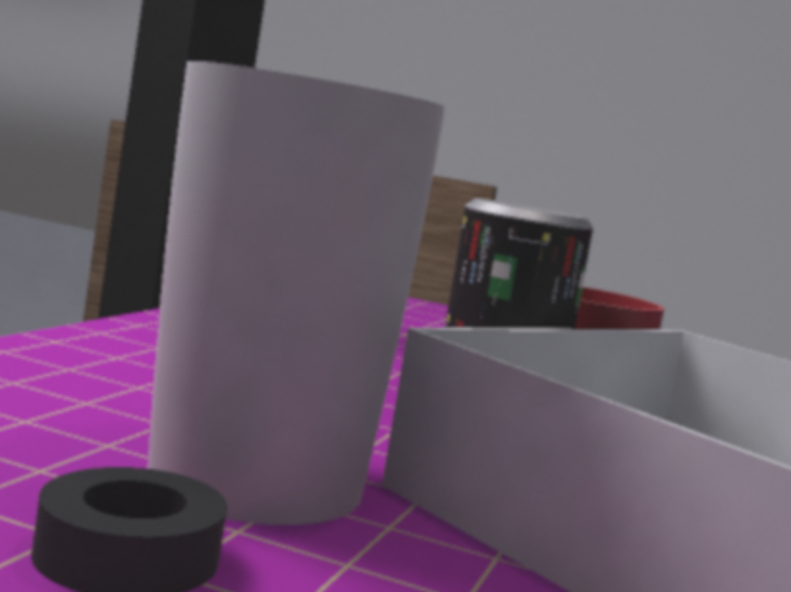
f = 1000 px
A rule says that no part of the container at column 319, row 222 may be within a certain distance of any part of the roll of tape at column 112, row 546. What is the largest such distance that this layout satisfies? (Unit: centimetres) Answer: 1.7
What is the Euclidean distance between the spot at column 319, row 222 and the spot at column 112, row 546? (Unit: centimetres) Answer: 12.3
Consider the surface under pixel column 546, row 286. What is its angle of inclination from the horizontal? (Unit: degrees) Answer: 90
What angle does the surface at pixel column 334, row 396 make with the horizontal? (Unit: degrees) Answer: 87
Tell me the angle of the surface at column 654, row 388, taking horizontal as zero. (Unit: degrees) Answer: 90
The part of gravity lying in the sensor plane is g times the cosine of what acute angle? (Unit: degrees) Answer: 8
